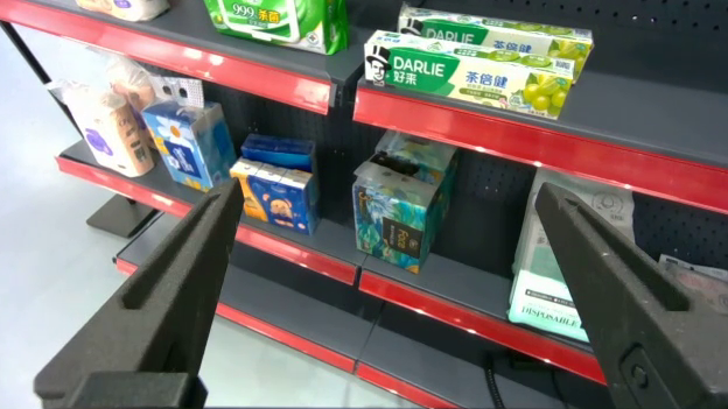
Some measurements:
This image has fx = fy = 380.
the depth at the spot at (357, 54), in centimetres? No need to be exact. Roughly 47 cm.
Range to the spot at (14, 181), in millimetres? That's 1325 mm.
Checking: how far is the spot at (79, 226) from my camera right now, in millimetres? Looks like 1217 mm.
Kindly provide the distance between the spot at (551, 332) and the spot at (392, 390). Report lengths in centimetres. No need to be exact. About 43 cm, straight-line.
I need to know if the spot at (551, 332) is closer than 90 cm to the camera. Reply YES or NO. YES
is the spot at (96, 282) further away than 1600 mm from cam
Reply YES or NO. NO
